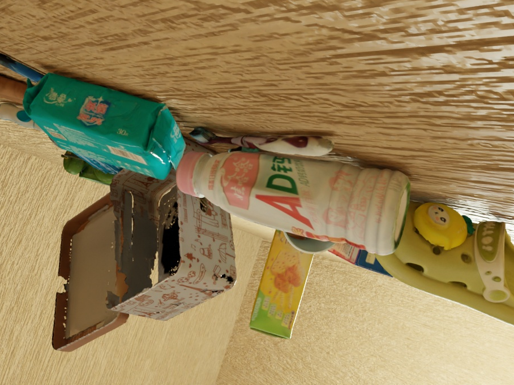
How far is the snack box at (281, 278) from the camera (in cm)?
87.6
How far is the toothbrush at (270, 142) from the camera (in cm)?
43.6
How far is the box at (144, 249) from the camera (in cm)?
60.9
